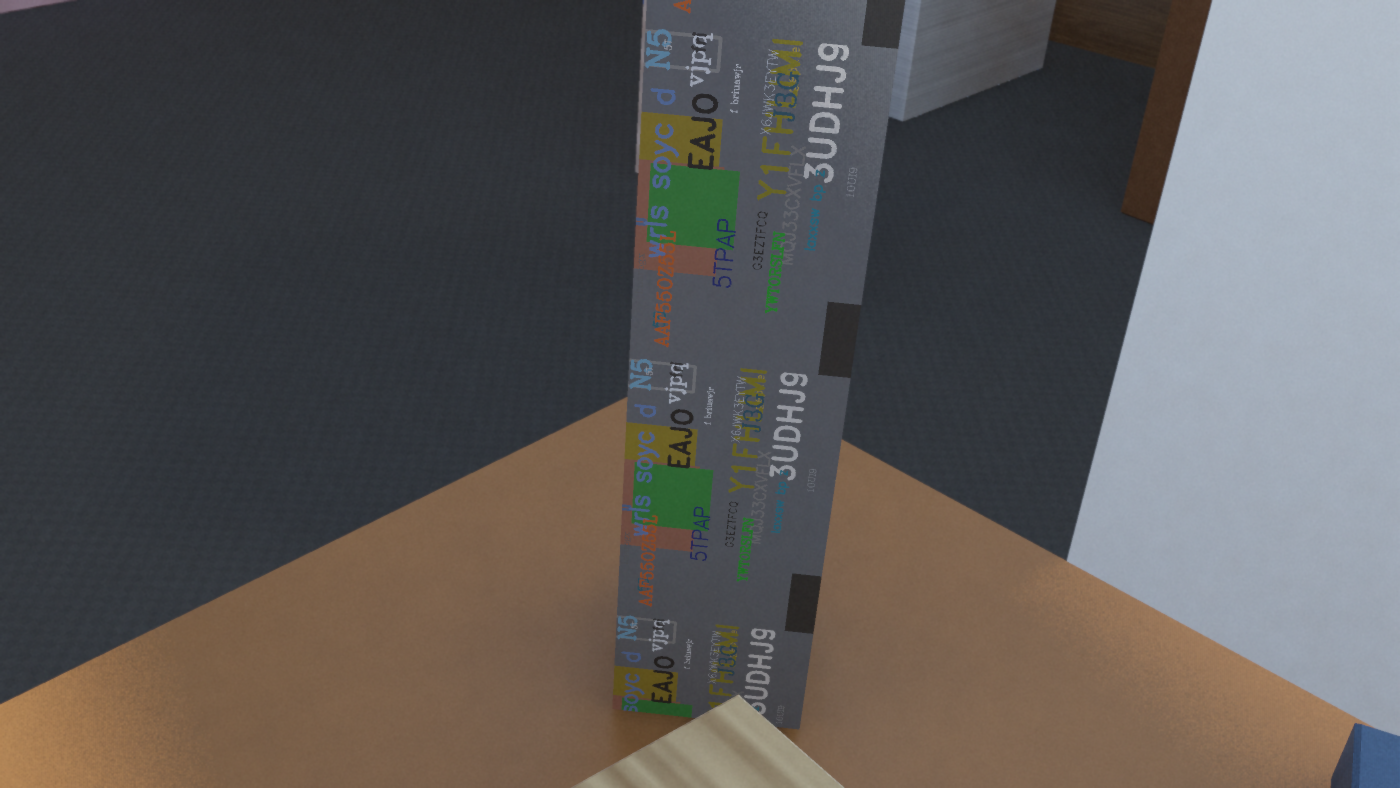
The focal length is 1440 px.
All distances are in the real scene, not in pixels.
From the spot at pixel (569,559) to the spot at pixel (649,470) it is 8.3 cm.
From the lens, the spot at pixel (569,559) is about 34.7 cm away.
Of the spot at pixel (905,80) and the spot at pixel (753,573), the one nearer the lens is the spot at pixel (753,573).
The distance from the camera to the spot at pixel (649,470) is 27.1 cm.
Measured from the camera, the spot at pixel (732,506) is 27.4 cm away.
The camera depth at the spot at pixel (1357,633) is 68.8 cm.
The z-distance from the camera to the spot at pixel (593,231) is 214.7 cm.
distance from the spot at pixel (1357,633) to the spot at pixel (753,573) is roughly 51.3 cm
